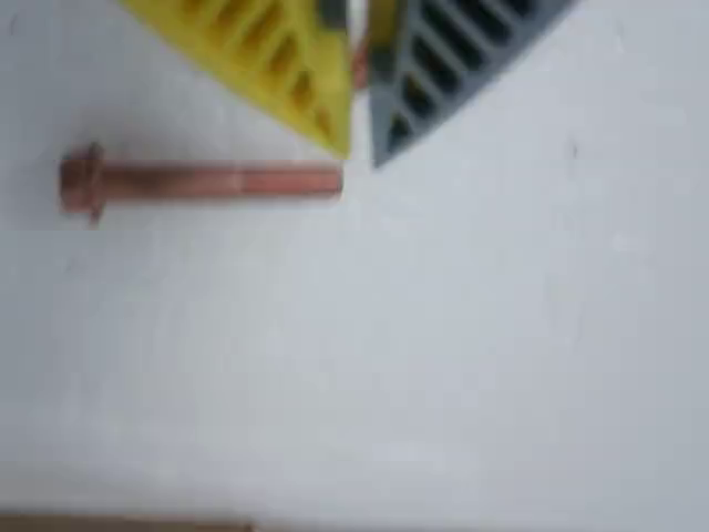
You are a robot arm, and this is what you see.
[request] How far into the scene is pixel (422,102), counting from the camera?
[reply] 9.2cm
